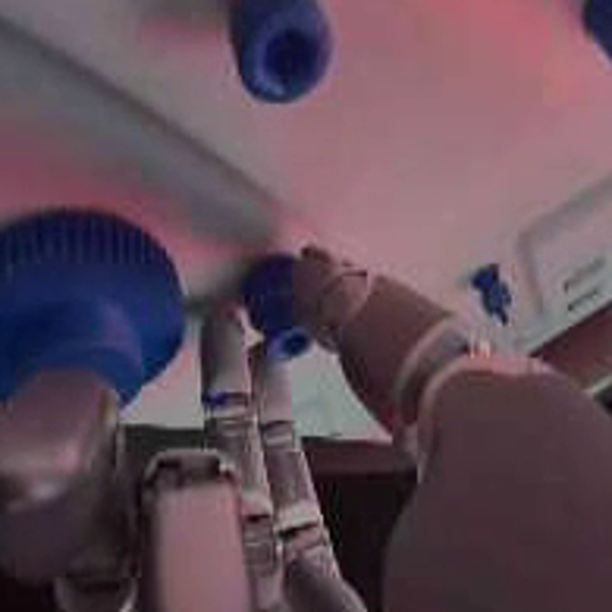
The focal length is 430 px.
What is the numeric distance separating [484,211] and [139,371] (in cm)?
12.2

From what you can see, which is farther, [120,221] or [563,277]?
[563,277]

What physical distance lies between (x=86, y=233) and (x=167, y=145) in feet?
0.08

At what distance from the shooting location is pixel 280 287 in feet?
0.41

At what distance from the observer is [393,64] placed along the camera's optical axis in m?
0.09

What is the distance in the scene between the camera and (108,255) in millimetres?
98

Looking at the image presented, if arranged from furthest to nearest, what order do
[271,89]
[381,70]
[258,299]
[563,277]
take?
[563,277], [258,299], [381,70], [271,89]

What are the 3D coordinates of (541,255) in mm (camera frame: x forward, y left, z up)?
(173, -104, 23)

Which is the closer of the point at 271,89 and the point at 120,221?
the point at 271,89

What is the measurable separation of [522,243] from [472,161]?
73 millimetres

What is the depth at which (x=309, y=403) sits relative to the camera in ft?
0.74

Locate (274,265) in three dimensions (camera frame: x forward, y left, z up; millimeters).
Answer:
(131, 10, 10)

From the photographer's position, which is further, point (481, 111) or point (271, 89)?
point (481, 111)

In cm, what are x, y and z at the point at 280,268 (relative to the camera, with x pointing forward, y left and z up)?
(13.0, 0.8, 0.9)

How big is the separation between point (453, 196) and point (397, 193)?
0.072ft

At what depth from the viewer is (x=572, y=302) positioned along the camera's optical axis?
23.6cm

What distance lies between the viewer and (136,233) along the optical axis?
10.5cm

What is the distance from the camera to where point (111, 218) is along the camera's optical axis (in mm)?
100

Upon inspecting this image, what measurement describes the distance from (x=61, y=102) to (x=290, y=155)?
53 mm

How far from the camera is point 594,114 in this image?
4.36 inches

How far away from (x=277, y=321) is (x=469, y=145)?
0.223ft

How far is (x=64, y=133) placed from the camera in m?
0.08

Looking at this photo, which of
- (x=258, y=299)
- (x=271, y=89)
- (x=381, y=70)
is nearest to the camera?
(x=271, y=89)
